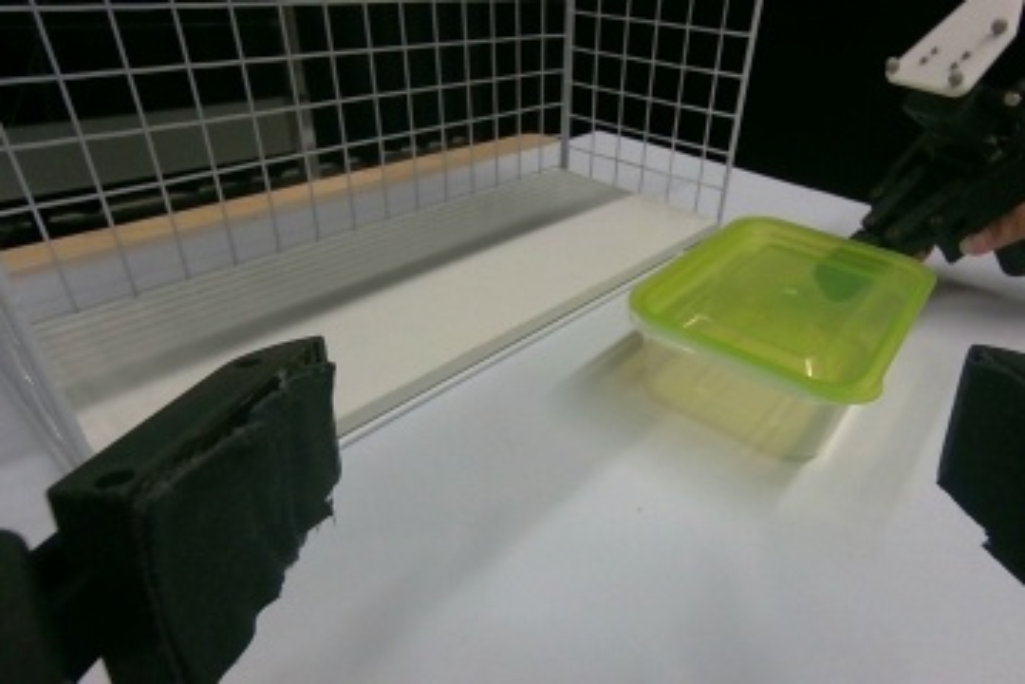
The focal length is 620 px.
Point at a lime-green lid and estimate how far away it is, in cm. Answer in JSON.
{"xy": [784, 297], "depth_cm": 33.0}
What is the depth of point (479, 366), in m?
0.306
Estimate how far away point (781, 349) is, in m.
0.303
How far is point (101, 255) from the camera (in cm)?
36.1
